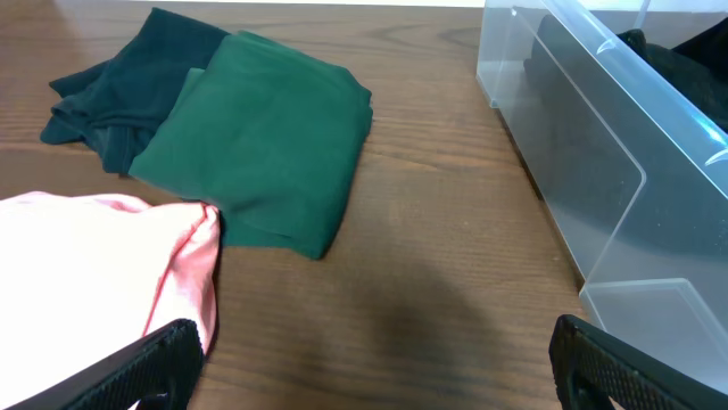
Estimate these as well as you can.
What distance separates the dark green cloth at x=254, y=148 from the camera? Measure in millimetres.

238mm or so.

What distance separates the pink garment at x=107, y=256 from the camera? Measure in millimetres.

201mm or so.

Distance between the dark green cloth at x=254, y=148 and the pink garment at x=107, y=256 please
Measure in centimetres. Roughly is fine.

Best guess: 10cm.

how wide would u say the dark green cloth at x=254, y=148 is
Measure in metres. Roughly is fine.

Around 0.12m, I'd say.

